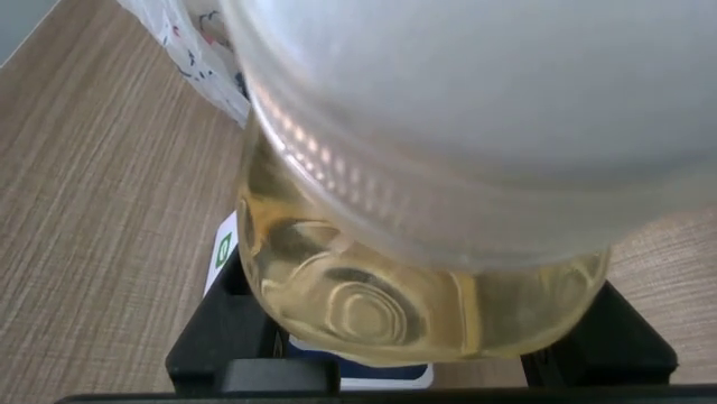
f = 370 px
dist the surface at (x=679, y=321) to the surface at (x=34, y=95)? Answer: Approx. 47.7 centimeters.
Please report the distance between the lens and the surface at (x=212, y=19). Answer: Approx. 29.0 centimeters.
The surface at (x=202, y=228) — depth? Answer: Approx. 22.1 centimeters.
